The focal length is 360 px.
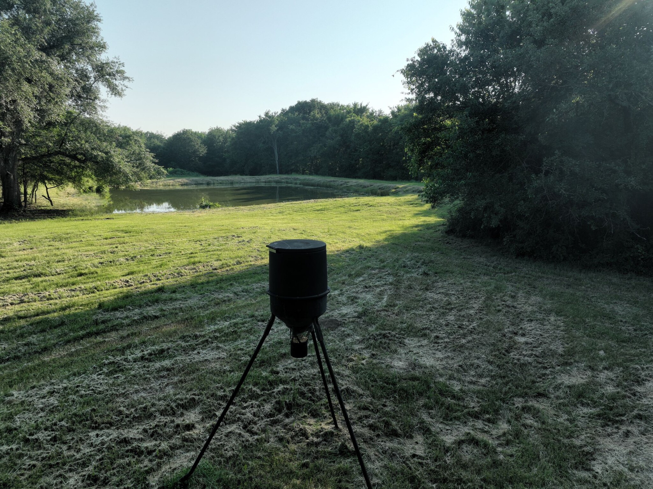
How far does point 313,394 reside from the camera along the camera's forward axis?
3.13 m

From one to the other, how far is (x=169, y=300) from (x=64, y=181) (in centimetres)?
1763

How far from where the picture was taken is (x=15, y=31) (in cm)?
1247

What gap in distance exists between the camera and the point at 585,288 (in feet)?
19.3

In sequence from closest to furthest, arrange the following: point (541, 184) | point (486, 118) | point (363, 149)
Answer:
point (541, 184)
point (486, 118)
point (363, 149)

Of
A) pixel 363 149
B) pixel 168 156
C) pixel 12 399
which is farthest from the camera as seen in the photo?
pixel 168 156

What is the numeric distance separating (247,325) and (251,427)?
1.82m

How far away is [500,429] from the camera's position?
8.91 feet

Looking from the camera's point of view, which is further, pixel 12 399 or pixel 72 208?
pixel 72 208

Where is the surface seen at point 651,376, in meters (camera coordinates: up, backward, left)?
(-1.26, -3.39, -3.10)

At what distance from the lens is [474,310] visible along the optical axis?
16.5 ft

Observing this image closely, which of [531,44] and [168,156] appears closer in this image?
[531,44]

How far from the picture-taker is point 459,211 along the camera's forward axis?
31.7ft

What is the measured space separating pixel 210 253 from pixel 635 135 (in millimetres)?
8356

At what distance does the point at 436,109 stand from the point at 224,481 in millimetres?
8352

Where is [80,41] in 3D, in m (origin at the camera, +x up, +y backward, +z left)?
(8.98, -15.73, 10.88)

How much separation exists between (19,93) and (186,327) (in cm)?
1276

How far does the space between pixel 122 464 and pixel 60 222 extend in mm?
13054

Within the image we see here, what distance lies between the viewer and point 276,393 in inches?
123

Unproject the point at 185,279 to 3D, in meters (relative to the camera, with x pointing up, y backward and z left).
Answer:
(-0.62, -6.23, 2.47)

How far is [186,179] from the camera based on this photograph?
1807 inches

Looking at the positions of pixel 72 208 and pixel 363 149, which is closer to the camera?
pixel 72 208

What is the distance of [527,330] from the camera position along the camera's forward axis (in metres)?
4.41
